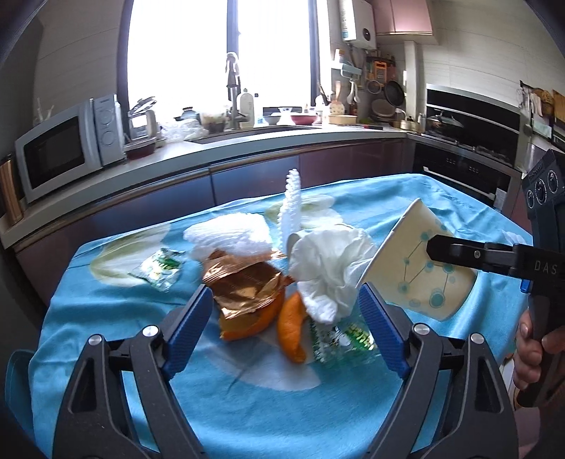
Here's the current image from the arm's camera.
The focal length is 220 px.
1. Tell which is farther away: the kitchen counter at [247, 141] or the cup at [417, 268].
kitchen counter
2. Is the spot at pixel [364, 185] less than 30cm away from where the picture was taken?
No
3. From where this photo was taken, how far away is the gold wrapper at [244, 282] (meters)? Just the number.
0.209
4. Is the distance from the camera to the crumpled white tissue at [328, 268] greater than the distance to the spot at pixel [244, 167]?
No
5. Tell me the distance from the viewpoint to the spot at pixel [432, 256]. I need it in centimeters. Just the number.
12.7
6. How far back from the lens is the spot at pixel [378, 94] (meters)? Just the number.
1.622
